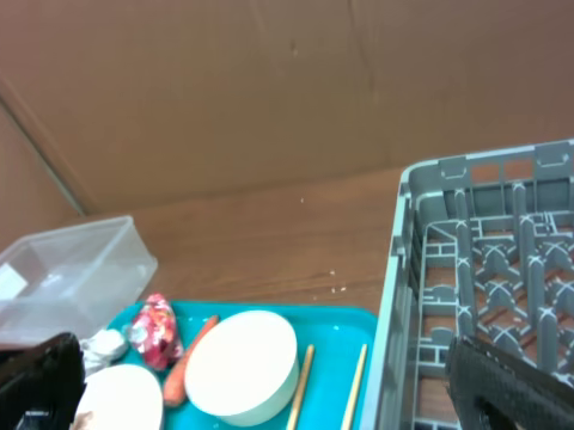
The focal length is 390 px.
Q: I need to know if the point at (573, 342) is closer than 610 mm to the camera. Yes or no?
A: yes
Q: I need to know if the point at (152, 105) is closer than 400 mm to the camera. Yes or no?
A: no
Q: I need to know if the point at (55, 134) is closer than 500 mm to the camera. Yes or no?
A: no
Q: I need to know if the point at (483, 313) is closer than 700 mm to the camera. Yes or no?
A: yes
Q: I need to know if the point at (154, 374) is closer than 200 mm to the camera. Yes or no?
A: no
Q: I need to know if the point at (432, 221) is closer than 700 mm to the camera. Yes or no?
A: yes
